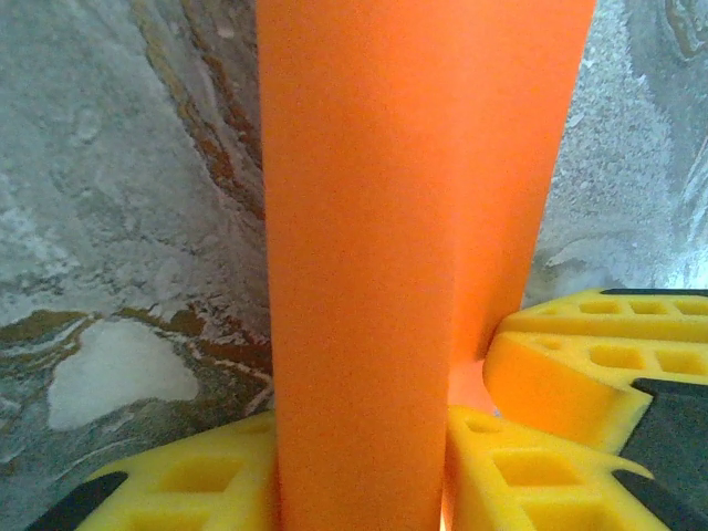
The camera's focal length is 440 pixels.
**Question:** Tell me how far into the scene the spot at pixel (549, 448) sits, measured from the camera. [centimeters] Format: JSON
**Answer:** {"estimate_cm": 6.9}

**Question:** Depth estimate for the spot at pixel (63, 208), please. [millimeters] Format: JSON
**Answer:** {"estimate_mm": 56}

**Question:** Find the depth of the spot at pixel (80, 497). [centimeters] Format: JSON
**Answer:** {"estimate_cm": 5.8}

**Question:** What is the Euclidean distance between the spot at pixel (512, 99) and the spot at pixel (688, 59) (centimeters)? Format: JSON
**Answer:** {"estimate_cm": 8.3}

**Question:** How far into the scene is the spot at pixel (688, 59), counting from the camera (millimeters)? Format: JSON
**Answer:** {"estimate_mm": 130}

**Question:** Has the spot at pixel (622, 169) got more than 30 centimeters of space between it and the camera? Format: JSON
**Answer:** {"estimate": false}

